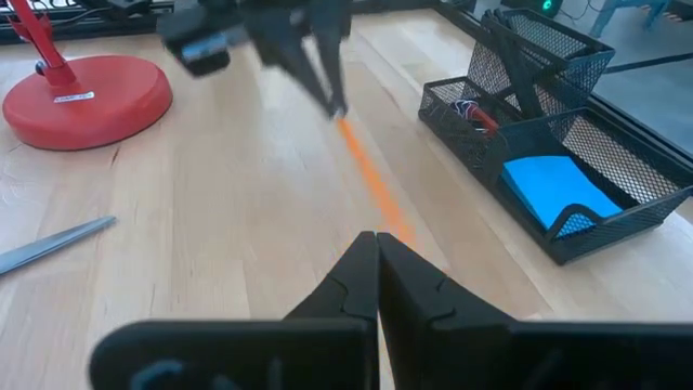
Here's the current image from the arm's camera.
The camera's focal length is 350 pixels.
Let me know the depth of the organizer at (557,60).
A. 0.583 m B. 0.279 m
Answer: B.
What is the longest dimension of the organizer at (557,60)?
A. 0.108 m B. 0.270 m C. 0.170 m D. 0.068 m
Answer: A.
